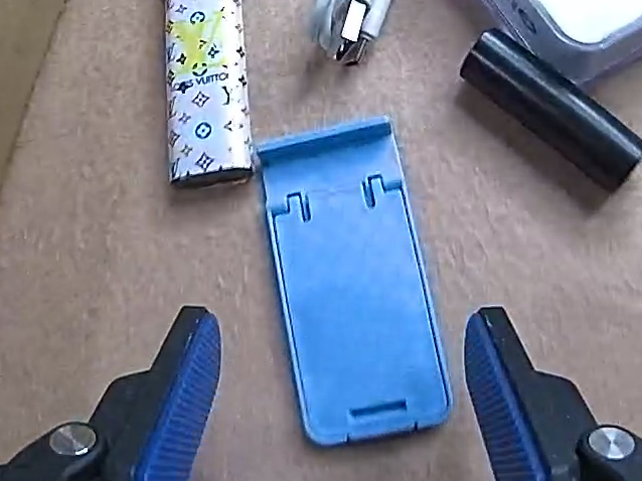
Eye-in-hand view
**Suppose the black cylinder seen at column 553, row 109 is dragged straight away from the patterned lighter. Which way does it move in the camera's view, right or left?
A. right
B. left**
A

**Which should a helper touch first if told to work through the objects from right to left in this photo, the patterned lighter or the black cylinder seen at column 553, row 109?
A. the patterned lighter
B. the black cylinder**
B

